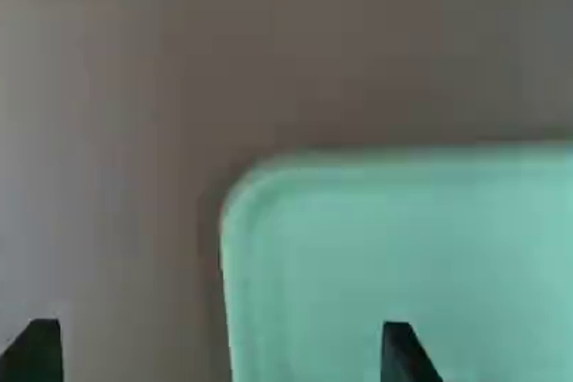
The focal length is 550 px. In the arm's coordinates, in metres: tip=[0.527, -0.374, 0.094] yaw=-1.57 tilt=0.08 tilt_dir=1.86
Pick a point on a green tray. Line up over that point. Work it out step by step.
Green tray: pixel (539, 264)
Going straight down, the gripper lands at: (254, 233)
Error right in the picture ≈ 0.125 m
Error up in the picture ≈ -0.011 m
Picture right, in the arm's axes = (cos(yaw), sin(yaw)) = (cos(-1.57), sin(-1.57)) = (0.001, -1.000)
Picture up, in the arm's axes = (-sin(yaw), cos(yaw)) = (1.000, 0.001)
Move = error right × picture right + error up × picture up = 0.125 × (0.001, -1.000) + (-0.011) × (1.000, 0.001) = (-0.011, -0.125) m
New position = tip + move = (0.527, -0.374) + (-0.011, -0.125) = (0.516, -0.499) m
Distance to move = √((-0.011)² + (-0.125)²) = 0.125 m
Lined up to begin with (within 0.02 m)? 0.125 ≥ 0.02, so no
